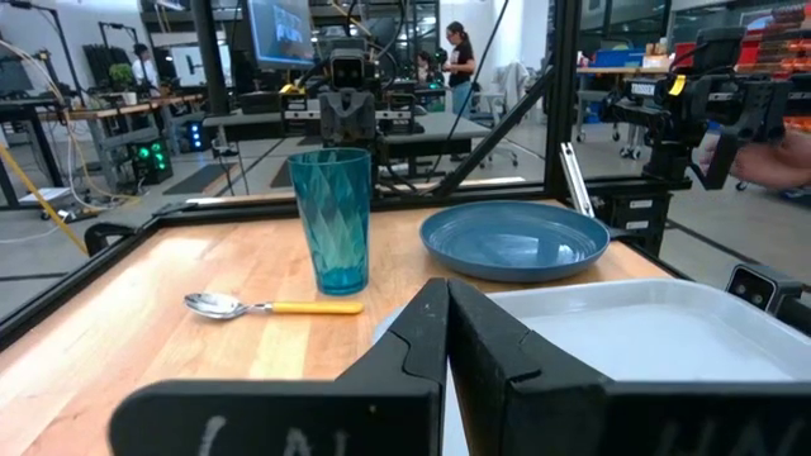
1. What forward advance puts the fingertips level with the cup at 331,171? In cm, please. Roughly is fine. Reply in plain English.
The remaining forward travel before the fingers are even with the cup at 331,171 is 31 centimetres.
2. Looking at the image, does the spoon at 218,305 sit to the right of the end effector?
no
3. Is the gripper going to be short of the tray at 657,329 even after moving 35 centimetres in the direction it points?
no
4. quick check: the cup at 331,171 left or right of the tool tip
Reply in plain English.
The cup at 331,171 lies to the gripper's left.
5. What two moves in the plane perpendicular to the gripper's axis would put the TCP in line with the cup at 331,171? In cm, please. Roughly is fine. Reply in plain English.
To line the gripper up with the cup at 331,171 in its own frame, it should move 9 centimetres left and 3 centimetres down.
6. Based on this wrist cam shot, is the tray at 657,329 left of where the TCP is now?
no
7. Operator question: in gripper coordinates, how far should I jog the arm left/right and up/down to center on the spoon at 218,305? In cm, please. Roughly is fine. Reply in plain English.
Aligning the claw with the spoon at 218,305 in the end effector's frame takes 22 centimetres left and 17 centimetres down.
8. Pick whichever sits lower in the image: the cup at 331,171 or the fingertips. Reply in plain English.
In the image, the fingertips appear lower than the cup at 331,171.
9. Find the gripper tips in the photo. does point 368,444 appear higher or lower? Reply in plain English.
Point 368,444 is lower in the photo.
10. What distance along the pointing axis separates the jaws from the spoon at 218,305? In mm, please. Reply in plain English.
Projected onto the approach axis, the distance from the fingertips to the spoon at 218,305 comes to 290 millimetres.
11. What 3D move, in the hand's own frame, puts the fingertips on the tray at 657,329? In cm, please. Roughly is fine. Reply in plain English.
The hand-frame displacement from the fingertips to the tray at 657,329 is 22 centimetres right, 16 centimetres down and 24 centimetres forward.
